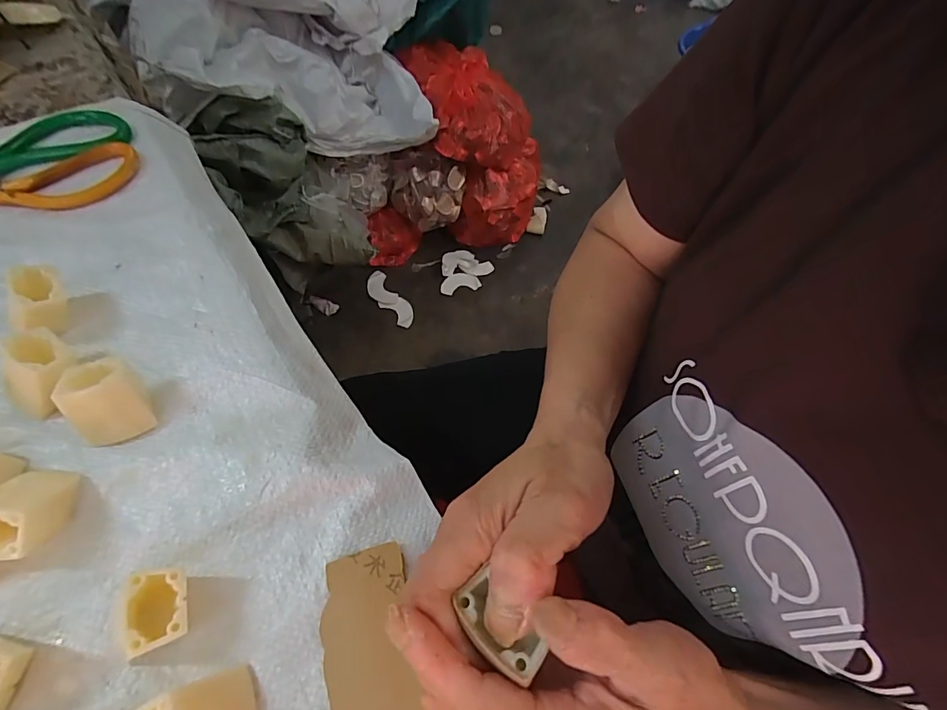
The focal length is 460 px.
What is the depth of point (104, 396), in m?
0.256
